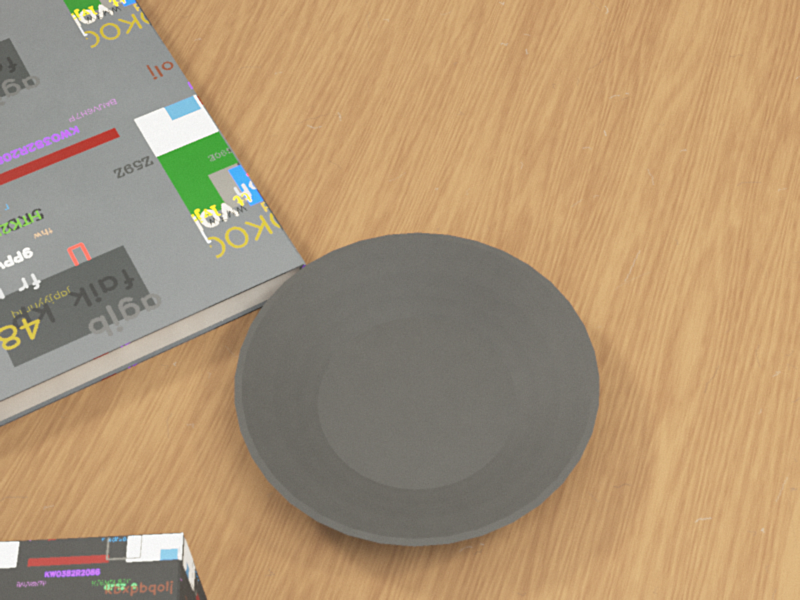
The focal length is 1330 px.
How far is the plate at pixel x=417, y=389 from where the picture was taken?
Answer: 554 mm.
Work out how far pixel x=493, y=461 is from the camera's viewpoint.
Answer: 533 mm.
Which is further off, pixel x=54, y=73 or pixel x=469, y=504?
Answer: Pixel x=54, y=73.
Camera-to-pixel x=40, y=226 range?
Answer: 591 mm.
